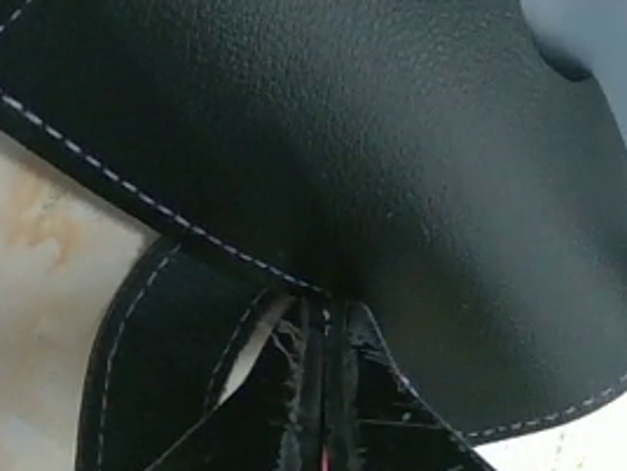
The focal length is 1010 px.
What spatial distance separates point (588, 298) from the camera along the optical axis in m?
0.160

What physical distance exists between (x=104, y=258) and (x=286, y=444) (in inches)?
1.91

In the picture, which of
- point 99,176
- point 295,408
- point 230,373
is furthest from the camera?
point 230,373

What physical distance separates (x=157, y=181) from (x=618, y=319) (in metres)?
0.081

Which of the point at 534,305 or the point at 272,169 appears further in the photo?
the point at 534,305

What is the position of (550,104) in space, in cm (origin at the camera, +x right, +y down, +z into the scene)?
(3.4, -1.9, 14.5)

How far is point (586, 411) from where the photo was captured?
6.67 inches

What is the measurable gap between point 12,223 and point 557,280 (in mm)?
81

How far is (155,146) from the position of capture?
12.6 centimetres

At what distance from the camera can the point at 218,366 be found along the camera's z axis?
14.4cm

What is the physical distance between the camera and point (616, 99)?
146 millimetres

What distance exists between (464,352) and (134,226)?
0.055m

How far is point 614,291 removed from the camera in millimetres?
162

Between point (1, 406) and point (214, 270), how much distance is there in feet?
0.108

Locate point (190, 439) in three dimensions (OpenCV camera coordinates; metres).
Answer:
(-0.012, 0.019, 0.097)

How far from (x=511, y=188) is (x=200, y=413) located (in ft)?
0.180

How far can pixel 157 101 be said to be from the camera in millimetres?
124

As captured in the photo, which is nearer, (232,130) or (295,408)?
(295,408)

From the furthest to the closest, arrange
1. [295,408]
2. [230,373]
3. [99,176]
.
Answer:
[230,373]
[99,176]
[295,408]

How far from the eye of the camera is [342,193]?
0.451ft

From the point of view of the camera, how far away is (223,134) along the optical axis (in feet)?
0.422

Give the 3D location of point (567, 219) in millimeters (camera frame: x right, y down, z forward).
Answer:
(38, -3, 153)
